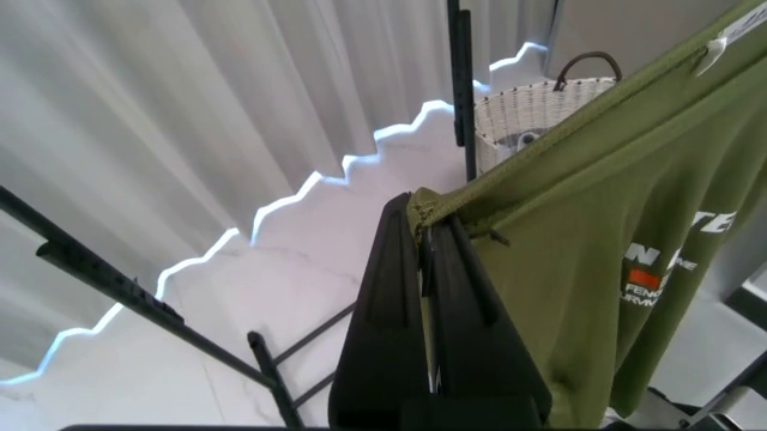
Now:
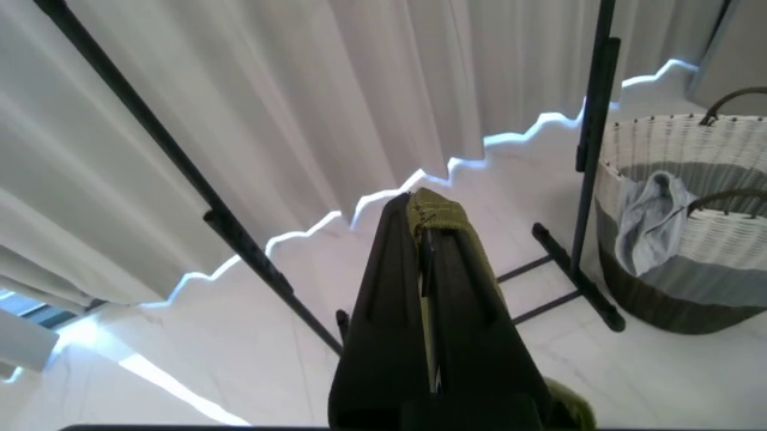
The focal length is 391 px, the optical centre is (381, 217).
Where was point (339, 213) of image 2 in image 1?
[237, 230]
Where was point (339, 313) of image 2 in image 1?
[251, 335]
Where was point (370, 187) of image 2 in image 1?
[266, 197]
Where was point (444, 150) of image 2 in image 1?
[334, 148]
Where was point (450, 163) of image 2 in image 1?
[344, 161]
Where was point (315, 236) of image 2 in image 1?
[214, 259]
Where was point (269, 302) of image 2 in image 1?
[169, 342]
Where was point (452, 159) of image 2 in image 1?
[346, 157]
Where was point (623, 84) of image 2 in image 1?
[491, 67]
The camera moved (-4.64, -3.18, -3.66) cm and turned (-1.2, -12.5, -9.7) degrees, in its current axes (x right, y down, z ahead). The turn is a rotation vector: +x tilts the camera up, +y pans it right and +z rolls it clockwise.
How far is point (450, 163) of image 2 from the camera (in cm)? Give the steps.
In image 1: (344, 161)
Lens distortion: small
Corrected for the turn = (344, 161) rotated by (1.2, 12.5, 9.7) degrees = (440, 154)
Shift in x = 440 − 450 = -10 px
Pixels from centre = 440 − 381 = 59 px
Depth = (focal length × move right − pixels from centre × move ahead) / shift = (391 × (-4.64) − 59 × (-3.66)) / (-10) = (-1814.24 − (-215.94)) / (-10) = -1598.3 / (-10) = 159.8 cm
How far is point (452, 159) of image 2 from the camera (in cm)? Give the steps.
In image 1: (346, 157)
Lens distortion: small
Corrected for the turn = (346, 157) rotated by (1.2, 12.5, 9.7) degrees = (443, 150)
Shift in x = 443 − 452 = -9 px, too small to triangulate
Depth by eye ≈ 159.3 cm
